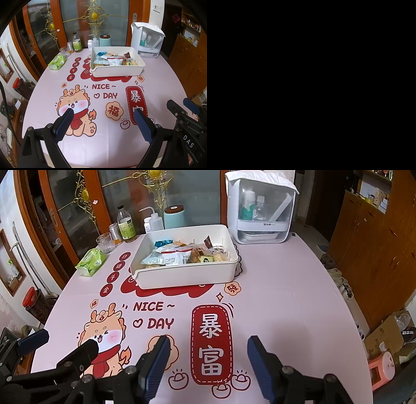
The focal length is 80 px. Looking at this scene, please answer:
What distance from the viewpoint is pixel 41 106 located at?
0.354m

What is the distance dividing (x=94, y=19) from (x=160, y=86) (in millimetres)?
739

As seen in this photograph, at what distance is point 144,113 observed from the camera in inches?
12.77

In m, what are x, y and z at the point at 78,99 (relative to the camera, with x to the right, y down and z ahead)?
(-0.123, 0.060, 0.384)

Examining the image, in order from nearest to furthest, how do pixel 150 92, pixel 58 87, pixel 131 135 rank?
pixel 131 135
pixel 150 92
pixel 58 87

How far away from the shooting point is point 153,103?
35.2 centimetres

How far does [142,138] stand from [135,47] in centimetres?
62.1

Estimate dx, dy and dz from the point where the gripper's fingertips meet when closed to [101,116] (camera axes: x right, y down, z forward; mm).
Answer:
(-6, 92, 199)

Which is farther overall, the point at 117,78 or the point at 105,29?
the point at 105,29

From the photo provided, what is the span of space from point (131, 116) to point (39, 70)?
1.498m

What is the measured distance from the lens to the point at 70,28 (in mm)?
555

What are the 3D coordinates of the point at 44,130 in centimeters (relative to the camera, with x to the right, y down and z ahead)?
(-6.1, 4.5, 5.8)

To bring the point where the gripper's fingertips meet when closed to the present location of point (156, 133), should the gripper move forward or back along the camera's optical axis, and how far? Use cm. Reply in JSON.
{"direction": "back", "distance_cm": 7.2}

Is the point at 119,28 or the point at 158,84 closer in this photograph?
the point at 158,84

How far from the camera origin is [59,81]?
0.462 meters

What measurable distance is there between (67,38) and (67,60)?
0.897ft

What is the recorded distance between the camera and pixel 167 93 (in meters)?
0.380

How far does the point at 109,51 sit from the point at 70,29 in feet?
1.472

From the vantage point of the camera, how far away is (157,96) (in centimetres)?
37.1

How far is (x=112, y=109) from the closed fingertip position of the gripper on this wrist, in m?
0.231

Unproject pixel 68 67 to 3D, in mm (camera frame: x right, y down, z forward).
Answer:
(-255, -154, 546)

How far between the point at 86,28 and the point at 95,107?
0.683 meters

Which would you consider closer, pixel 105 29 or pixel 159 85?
pixel 159 85

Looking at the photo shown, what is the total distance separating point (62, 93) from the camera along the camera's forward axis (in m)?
0.406

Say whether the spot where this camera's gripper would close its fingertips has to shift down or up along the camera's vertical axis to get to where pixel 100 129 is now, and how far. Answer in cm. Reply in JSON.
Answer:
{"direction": "down", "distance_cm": 13.9}

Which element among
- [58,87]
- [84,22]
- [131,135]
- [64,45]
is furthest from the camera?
[64,45]

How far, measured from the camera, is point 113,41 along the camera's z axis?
69.2 centimetres
